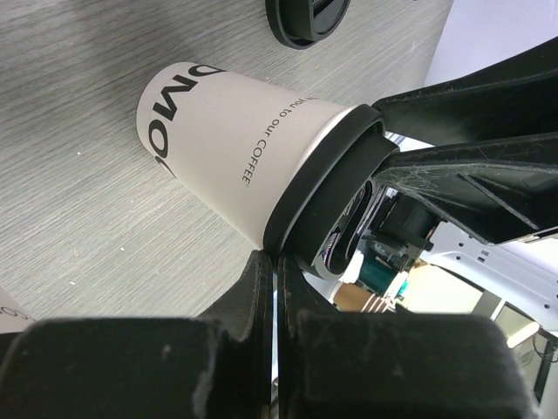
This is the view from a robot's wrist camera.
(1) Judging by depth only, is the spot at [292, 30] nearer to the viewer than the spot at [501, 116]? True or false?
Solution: false
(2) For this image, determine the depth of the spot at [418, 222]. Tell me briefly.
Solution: Estimated at 48.4 cm.
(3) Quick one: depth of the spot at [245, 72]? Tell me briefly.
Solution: Depth: 23.6 cm.
